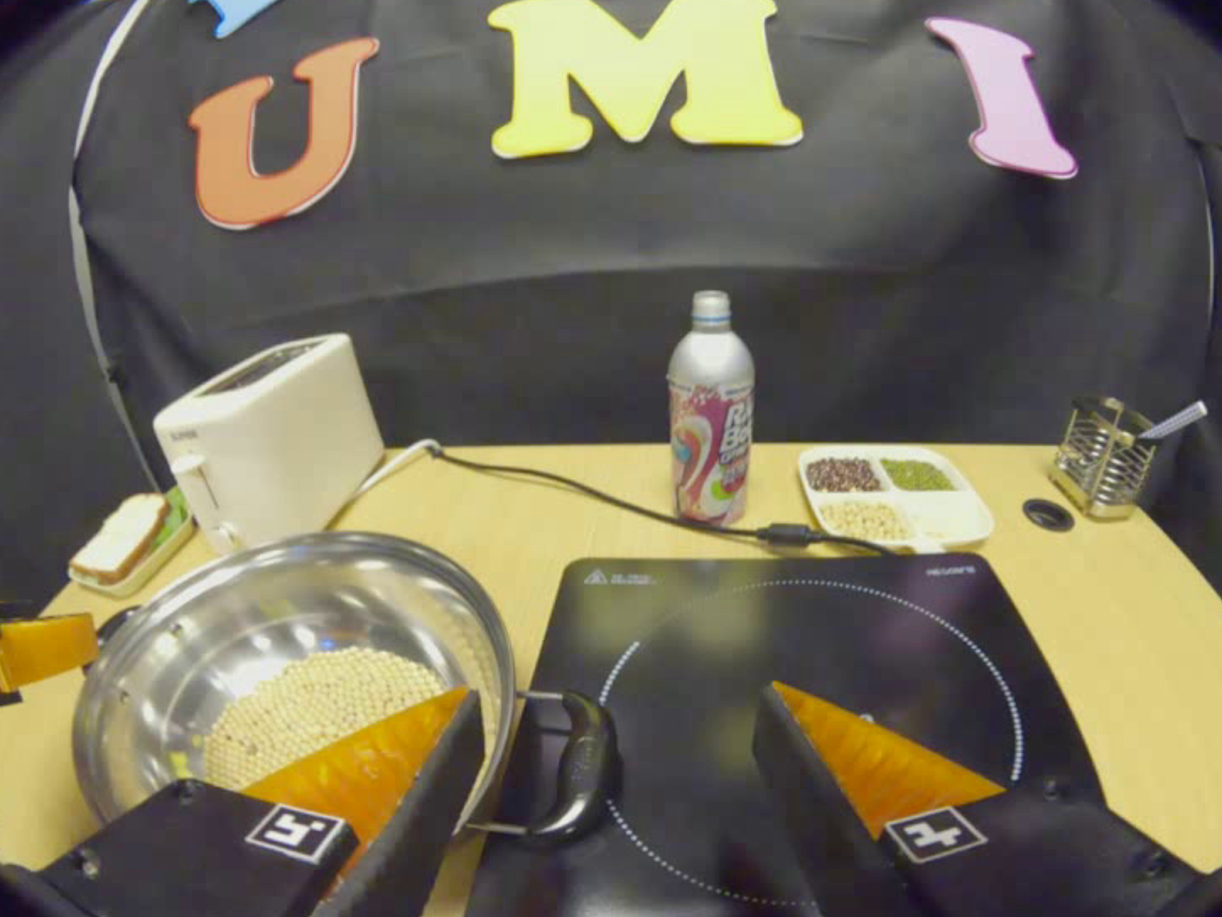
Input: teleop here, will the patterned bottle at (711, 409) fit between the pads at 11 centimeters open? True or false?
Output: true
Input: Which object, the patterned bottle at (711, 409) or the induction cooktop at (816, 666), has more distance to the camera?
Output: patterned bottle
